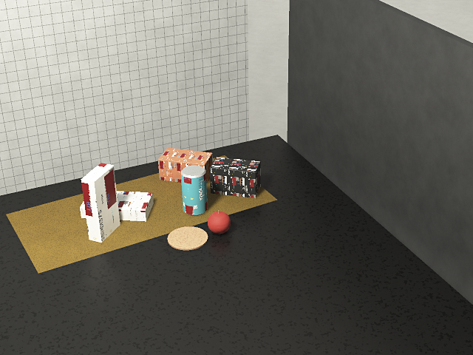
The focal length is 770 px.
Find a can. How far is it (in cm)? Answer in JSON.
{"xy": [194, 190], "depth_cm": 200.9}
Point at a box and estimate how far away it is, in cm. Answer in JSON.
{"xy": [100, 202], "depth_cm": 190.7}
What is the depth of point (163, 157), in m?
2.20
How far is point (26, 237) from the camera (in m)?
1.98
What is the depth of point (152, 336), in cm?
163.4
